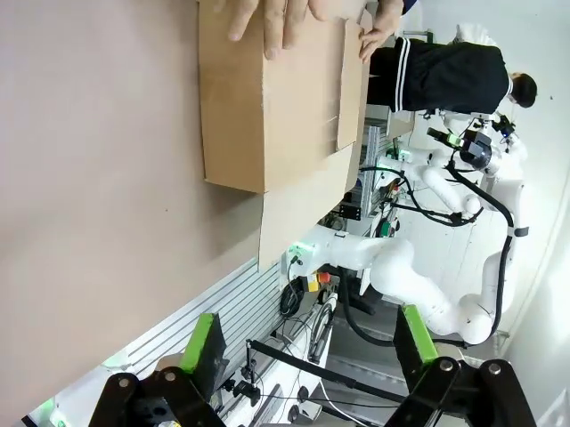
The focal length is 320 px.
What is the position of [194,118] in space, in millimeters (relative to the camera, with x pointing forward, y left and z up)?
(374, 102, 125)

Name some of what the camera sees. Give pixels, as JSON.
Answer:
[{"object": "box", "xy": [268, 107]}]

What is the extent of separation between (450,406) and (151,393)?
0.10m

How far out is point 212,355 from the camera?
0.12 meters

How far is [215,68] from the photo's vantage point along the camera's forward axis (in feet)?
1.08

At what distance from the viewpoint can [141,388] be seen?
0.09m

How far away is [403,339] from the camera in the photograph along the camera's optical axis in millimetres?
122

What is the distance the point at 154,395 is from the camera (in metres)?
0.09

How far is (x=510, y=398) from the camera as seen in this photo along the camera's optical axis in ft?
0.22

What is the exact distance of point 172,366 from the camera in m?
0.10

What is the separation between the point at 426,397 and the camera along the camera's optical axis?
7.7 cm

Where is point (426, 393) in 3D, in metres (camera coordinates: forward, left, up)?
(0.079, -0.044, -0.051)
